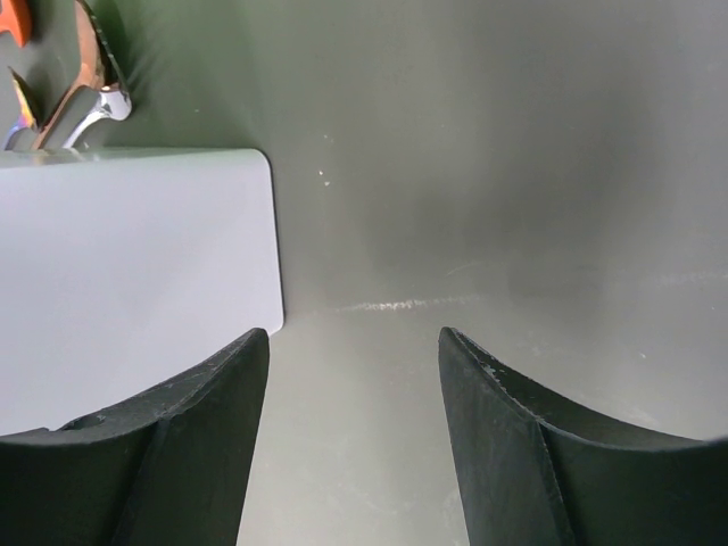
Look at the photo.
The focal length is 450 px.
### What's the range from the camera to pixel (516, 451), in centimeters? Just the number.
7.6

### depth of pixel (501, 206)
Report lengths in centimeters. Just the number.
15.4

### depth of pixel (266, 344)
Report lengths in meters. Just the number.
0.145

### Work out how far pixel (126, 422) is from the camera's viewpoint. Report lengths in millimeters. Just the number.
73

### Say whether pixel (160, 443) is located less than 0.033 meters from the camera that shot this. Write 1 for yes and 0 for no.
0

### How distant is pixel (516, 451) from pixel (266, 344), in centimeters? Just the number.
9.0

